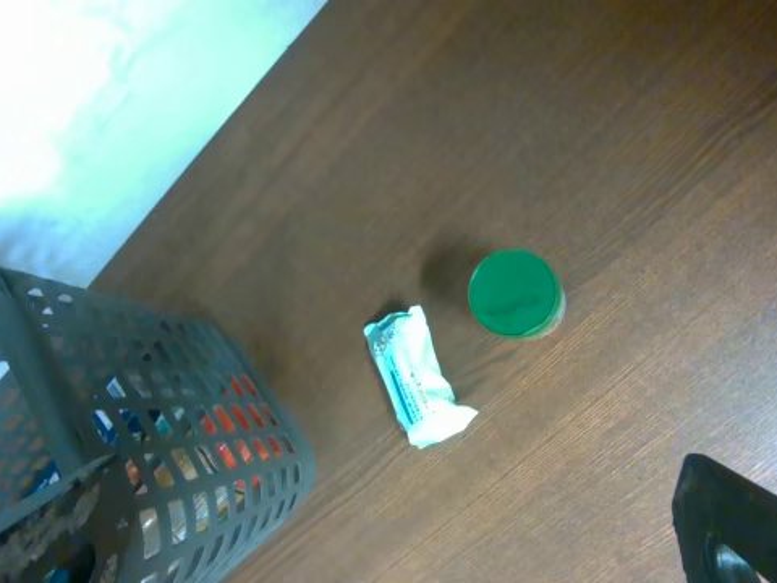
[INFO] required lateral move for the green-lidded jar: Right.
